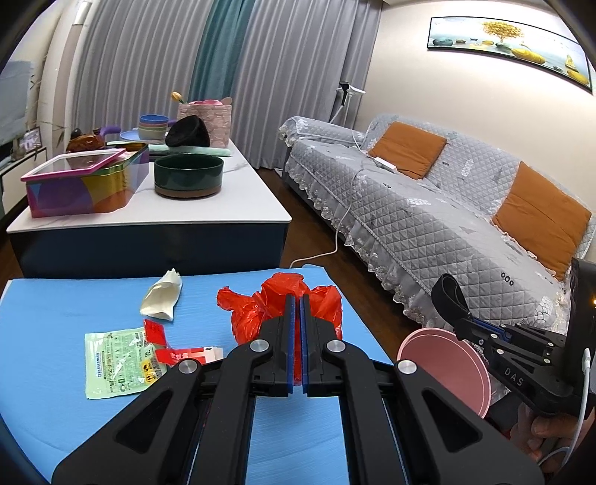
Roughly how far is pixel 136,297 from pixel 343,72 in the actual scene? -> 262.3 centimetres.
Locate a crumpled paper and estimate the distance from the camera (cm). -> 162,299, 27.3 centimetres
